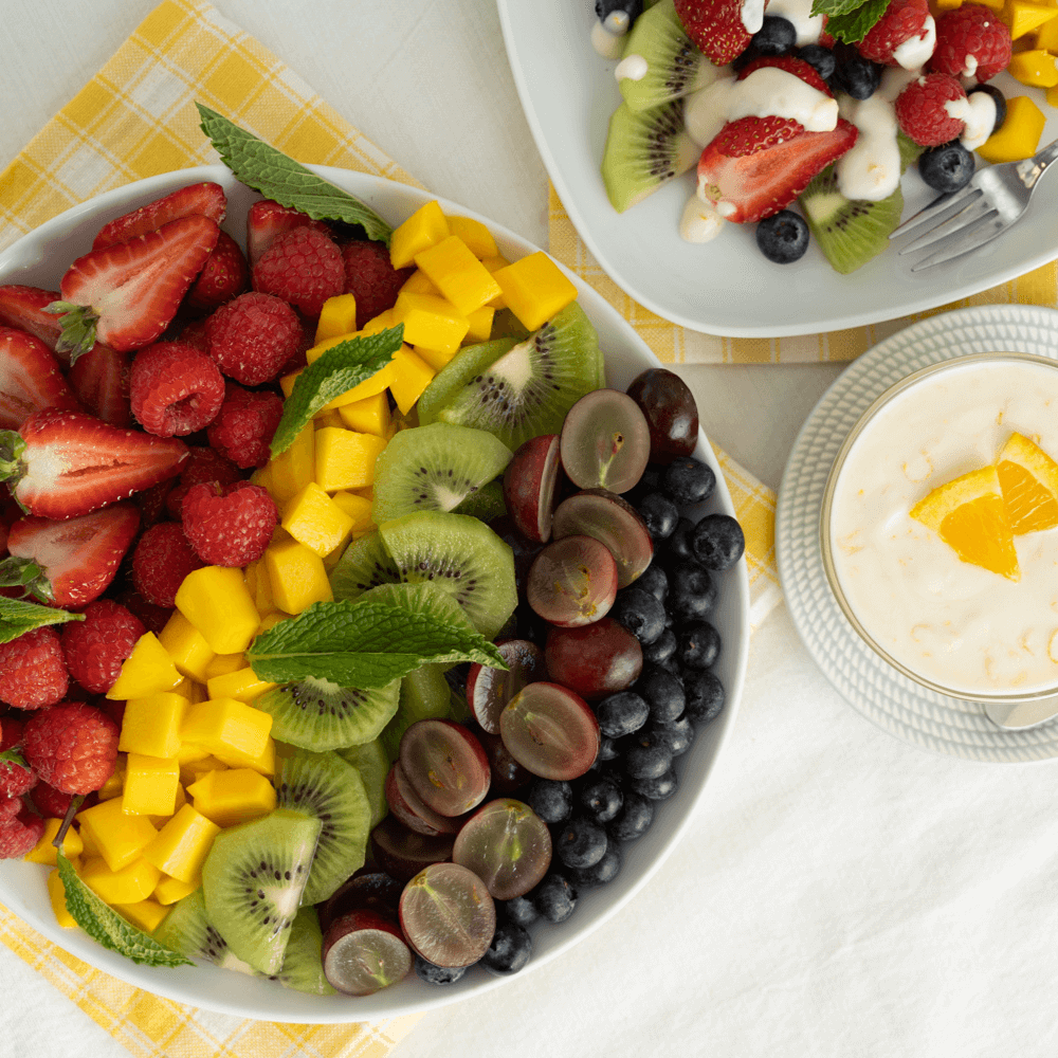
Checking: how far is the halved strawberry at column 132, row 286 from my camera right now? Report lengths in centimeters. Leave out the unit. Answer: 30.5
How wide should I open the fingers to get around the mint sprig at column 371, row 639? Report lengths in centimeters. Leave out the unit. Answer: 2.0
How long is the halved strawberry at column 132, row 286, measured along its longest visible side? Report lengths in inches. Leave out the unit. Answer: 1.8
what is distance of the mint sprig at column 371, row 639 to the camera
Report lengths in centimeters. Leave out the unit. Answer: 28.7
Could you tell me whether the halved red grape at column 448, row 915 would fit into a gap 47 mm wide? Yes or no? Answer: yes
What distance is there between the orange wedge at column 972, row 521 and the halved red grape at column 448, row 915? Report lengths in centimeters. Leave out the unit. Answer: 15.8
